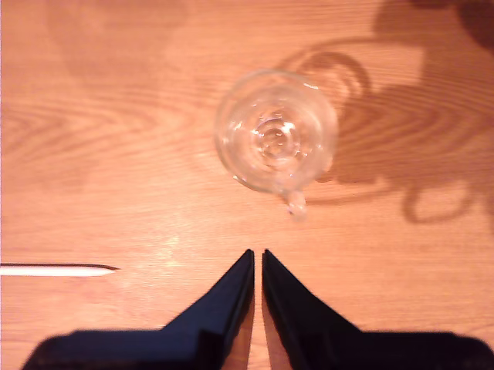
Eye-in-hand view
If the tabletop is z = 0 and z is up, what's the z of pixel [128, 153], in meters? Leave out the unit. 0.000
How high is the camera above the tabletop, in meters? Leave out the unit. 0.294
